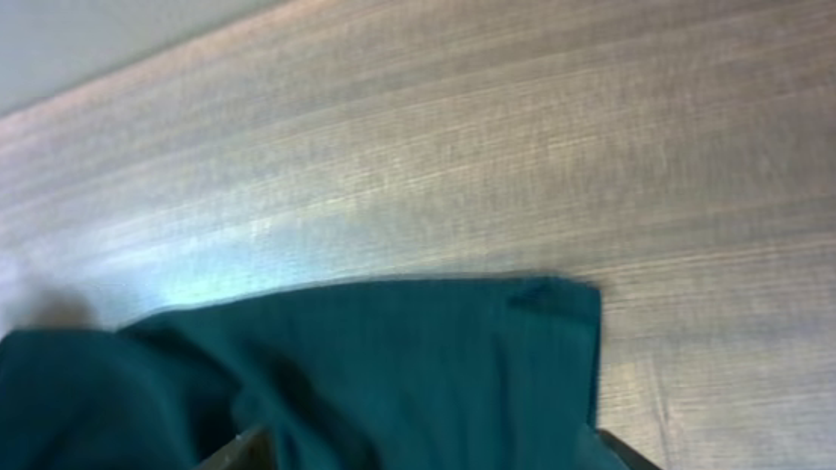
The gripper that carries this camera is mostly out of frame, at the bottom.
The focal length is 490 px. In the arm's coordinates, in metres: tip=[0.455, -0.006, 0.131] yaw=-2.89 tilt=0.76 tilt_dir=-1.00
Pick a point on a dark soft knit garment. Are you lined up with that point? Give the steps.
Dark soft knit garment: at (416, 383)
Where the gripper would land if it went straight down: (525, 431)
Gap right in the picture ~ -0.054 m
Gap up in the picture ~ 0.023 m
Picture right, in the arm's axes = (cos(yaw), sin(yaw)) = (cos(-2.89), sin(-2.89)) = (-0.969, -0.249)
Picture up, in the arm's axes = (-sin(yaw), cos(yaw)) = (0.249, -0.969)
Move = gap right * picture right + gap up * picture up = -0.054 * (-0.969, -0.249) + 0.023 * (0.249, -0.969) = (0.058, -0.009) m
Goal = tip + move = (0.455, -0.006) + (0.058, -0.009) = (0.513, -0.015) m
Length of the move = sqrt(0.058**2 + (-0.009)**2) = 0.059 m
Lined up (within 0.02 m)? 0.059 >= 0.02, so no
